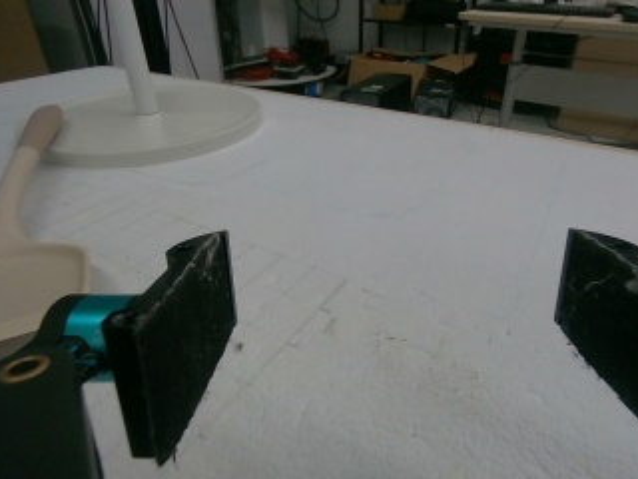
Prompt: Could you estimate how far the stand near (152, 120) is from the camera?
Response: 39.5 cm

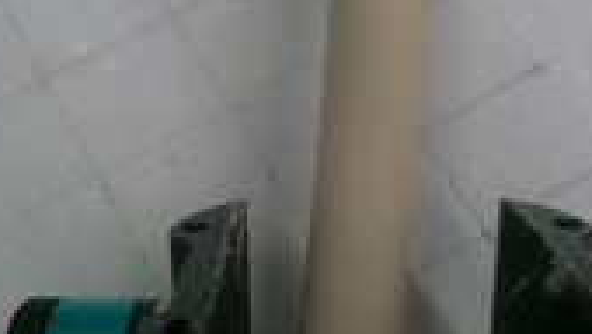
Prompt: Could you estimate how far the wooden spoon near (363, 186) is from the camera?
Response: 10.1 cm

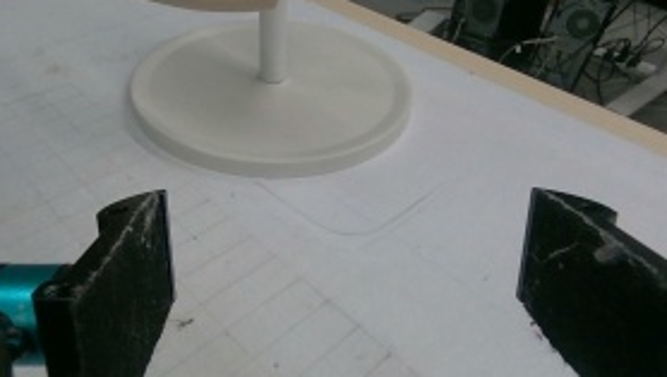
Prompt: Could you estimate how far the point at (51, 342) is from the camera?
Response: 6.3 cm

